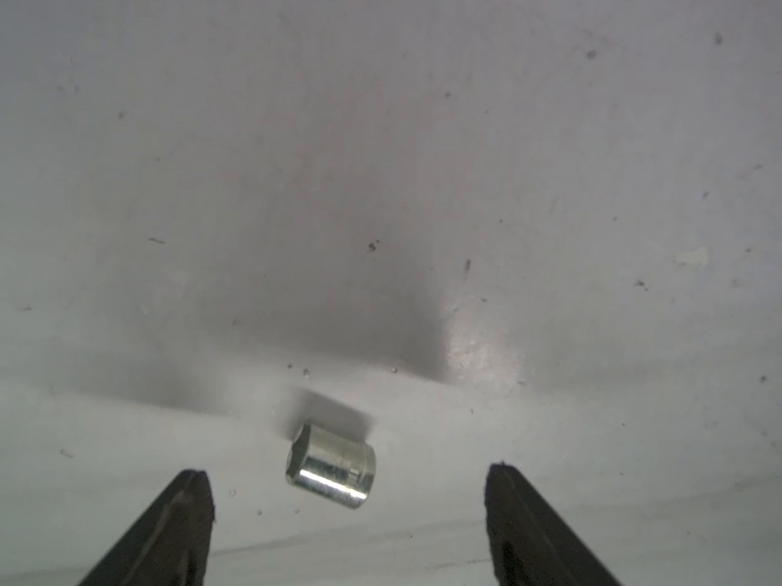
What depth does the camera see the short shiny steel socket at?
[1] 2.9 inches [2] 6.4 inches [3] 4.3 inches
[3] 4.3 inches
